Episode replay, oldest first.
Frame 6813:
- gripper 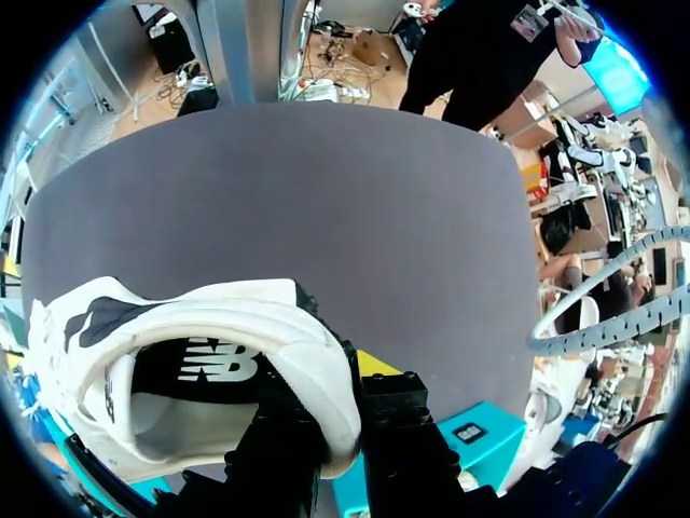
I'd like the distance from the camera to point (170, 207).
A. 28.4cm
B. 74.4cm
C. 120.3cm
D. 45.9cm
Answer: A.
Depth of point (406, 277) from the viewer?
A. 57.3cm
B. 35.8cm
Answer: B.
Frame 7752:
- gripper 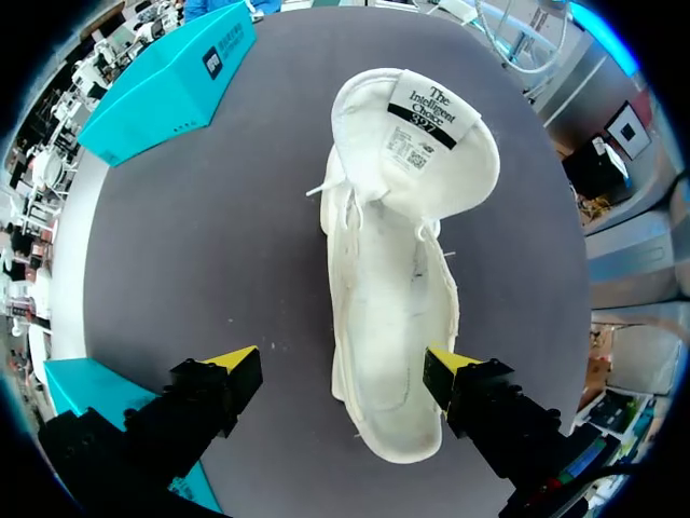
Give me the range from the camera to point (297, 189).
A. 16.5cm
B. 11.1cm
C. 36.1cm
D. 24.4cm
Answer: D.
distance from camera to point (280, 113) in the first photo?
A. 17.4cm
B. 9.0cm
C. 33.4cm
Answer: C.
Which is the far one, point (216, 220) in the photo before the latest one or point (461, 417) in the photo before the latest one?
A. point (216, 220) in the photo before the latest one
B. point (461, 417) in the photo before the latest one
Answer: B.
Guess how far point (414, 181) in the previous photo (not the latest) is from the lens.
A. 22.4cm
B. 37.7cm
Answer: B.
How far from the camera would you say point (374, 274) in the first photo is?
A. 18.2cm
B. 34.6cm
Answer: B.
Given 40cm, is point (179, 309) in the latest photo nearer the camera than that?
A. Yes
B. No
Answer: A.
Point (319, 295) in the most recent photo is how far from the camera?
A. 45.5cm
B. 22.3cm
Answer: B.
